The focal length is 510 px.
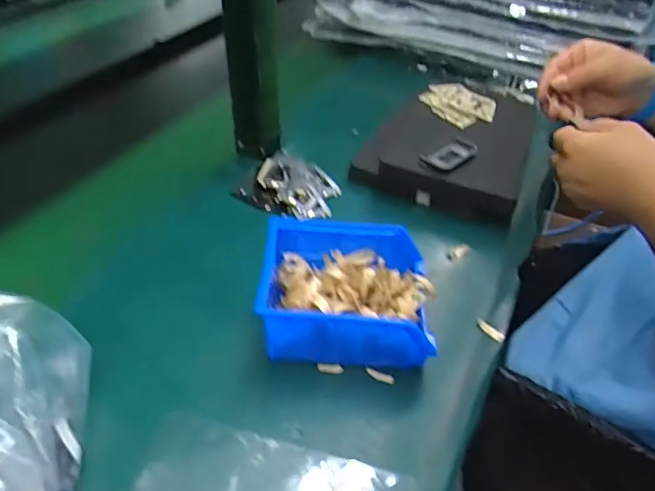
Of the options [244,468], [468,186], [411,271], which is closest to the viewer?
[244,468]

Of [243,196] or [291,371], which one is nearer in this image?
[291,371]

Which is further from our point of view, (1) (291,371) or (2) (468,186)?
(2) (468,186)

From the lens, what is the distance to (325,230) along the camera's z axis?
452mm

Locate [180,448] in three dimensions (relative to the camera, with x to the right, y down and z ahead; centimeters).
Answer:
(-10.5, 14.5, 36.5)

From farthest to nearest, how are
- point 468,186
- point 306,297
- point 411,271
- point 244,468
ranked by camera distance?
point 468,186 > point 411,271 > point 306,297 > point 244,468

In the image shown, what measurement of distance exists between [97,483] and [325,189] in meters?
0.369

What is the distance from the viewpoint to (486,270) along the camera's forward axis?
0.531 meters

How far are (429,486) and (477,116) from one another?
0.481 meters

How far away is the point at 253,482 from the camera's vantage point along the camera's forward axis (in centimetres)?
35.2

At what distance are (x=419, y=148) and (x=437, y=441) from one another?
34.8 cm

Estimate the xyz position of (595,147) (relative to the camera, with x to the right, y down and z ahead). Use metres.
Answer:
(0.249, -0.091, 0.475)

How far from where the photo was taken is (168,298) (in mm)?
459

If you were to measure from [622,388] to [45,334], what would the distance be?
58.8 centimetres

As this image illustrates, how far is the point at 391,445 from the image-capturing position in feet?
1.205

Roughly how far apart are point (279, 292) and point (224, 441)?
0.126 m

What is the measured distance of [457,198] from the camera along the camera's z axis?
1.841 ft

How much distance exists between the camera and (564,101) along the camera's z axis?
56.0cm

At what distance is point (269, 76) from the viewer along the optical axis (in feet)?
1.827

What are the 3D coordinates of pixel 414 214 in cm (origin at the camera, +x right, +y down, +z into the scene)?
(10.1, -3.6, 59.2)

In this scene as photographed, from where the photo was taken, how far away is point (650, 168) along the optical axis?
0.430 metres

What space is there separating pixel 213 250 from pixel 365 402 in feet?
0.725

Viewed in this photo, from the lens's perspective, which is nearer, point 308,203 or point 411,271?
point 411,271
